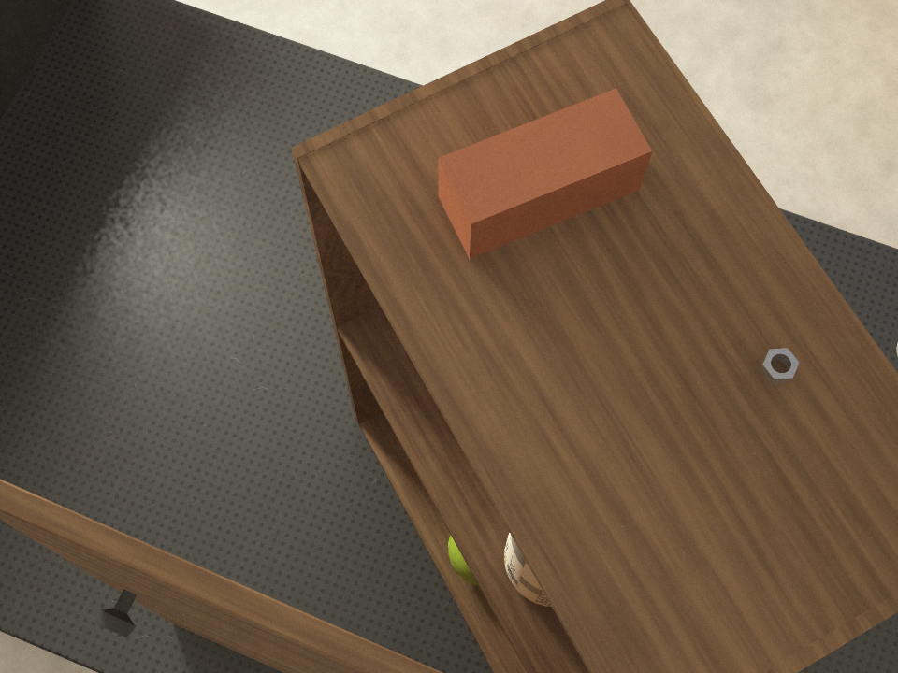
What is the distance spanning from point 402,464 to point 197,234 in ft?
1.04

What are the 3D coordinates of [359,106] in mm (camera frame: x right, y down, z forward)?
(-94, -242, 1256)

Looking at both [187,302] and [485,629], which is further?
[187,302]

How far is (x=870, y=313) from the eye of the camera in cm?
117.6

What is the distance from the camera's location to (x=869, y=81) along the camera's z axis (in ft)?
6.76

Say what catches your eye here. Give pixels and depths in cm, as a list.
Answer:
- block [543, 172]: 59.9 cm

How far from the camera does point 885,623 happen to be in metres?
1.07

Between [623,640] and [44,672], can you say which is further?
[44,672]

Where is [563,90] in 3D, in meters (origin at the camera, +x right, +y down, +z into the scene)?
(0.064, -0.137, 0.664)

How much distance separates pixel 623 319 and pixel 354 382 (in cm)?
43.6

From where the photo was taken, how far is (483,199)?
0.59 meters

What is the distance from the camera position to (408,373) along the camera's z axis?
2.869 feet

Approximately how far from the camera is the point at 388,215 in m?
0.64

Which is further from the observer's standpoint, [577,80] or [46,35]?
[46,35]

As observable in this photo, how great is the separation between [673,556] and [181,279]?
0.73 meters

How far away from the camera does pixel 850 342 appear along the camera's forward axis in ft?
2.01

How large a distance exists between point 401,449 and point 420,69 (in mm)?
1103

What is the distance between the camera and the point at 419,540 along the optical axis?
3.592 feet
